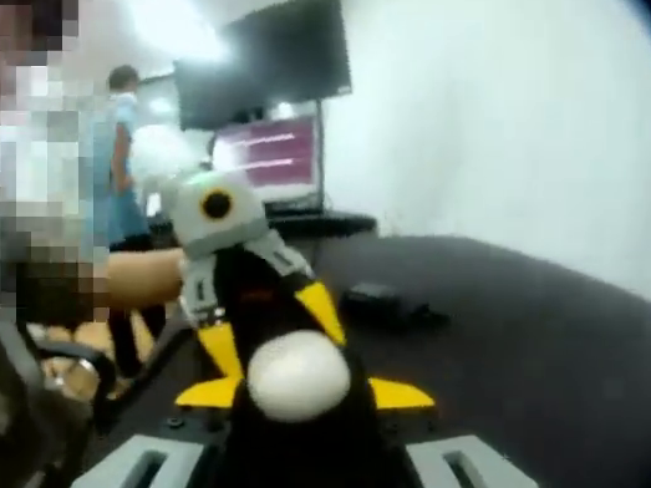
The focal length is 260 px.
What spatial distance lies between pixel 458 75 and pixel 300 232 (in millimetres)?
975

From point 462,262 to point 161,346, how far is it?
0.475 metres

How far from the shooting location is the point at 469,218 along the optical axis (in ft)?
2.494

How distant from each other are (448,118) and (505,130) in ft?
0.843

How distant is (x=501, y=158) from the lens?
0.594m

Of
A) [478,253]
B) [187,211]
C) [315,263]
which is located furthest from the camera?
[478,253]

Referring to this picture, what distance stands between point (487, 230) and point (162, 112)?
3.069 metres

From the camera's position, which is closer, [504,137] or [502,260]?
[502,260]

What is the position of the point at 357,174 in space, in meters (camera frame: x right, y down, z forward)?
(0.199, -0.419, 1.555)

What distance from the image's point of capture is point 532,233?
0.524 m

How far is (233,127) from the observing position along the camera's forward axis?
2.615 feet

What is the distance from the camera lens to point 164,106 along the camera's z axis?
7.269ft

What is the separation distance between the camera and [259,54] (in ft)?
2.052

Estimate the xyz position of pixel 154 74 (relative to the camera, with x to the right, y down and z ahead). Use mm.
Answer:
(-1846, -1969, 2039)

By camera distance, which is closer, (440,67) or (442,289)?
(442,289)

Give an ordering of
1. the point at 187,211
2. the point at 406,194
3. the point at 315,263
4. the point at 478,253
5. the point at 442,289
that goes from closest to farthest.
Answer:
the point at 187,211
the point at 442,289
the point at 315,263
the point at 478,253
the point at 406,194

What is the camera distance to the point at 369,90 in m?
1.252

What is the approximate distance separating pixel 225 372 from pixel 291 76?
731 mm

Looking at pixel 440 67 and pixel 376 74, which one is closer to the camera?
pixel 440 67

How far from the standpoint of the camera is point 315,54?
574mm

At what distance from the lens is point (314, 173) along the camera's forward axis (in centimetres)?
70.2

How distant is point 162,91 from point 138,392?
319.3 cm

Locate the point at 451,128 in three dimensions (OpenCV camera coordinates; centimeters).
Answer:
(43.5, -39.8, 77.3)
